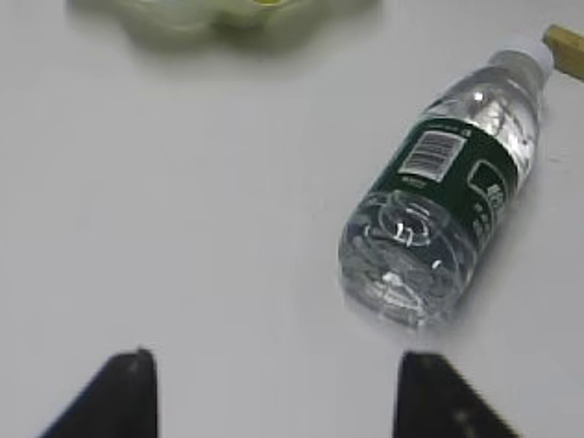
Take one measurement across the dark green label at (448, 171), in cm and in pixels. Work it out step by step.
Real size ≈ 5.3 cm
Edge pixels: (403, 145), (506, 204)
Size in the image = √((506 − 403)² + (204 − 145)²) = 119 px
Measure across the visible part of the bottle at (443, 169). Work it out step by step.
Real size ≈ 5.4 cm
Edge pixels: (401, 146), (506, 203)
Size in the image = √((506 − 401)² + (203 − 146)²) = 119 px
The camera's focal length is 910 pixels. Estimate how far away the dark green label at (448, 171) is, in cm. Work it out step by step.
Distance from the camera = focal length × real size / size in the image = 910 × 5.3 / 119 = 40.5 cm
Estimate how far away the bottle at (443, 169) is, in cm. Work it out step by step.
Distance from the camera = focal length × real size / size in the image = 910 × 5.4 / 119 = 41.3 cm
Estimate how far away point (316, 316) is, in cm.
41.6
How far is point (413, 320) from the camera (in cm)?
41.4
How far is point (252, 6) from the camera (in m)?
0.50
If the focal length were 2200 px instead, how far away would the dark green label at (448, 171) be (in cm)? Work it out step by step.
Distance from the camera = focal length × real size / size in the image = 2200 × 5.3 / 119 = 98.0 cm
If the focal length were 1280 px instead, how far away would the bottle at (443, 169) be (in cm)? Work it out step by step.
Distance from the camera = focal length × real size / size in the image = 1280 × 5.4 / 119 = 58.1 cm
